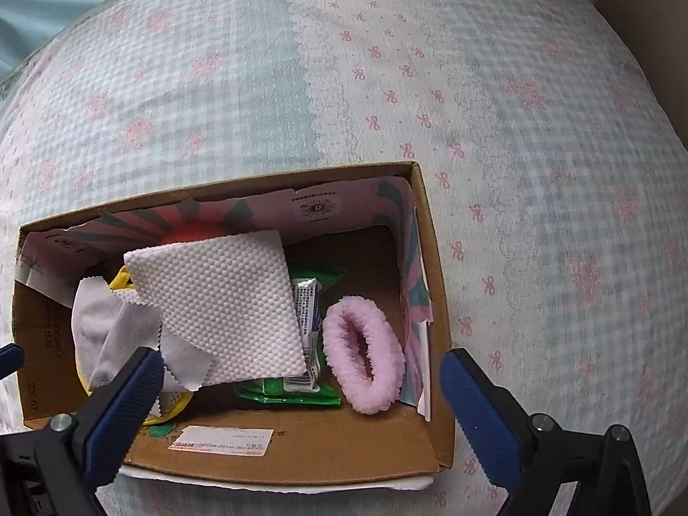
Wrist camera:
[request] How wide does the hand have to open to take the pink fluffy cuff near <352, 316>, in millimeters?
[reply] ~46 mm
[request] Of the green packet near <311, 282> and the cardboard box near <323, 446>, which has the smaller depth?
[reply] the cardboard box
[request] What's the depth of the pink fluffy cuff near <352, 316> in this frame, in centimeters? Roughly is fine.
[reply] ~21 cm
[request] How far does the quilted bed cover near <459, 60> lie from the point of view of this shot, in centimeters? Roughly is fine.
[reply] ~27 cm
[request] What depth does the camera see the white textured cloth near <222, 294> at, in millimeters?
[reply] ~203 mm
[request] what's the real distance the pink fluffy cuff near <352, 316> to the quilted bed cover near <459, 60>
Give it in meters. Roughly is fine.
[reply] ~0.29 m
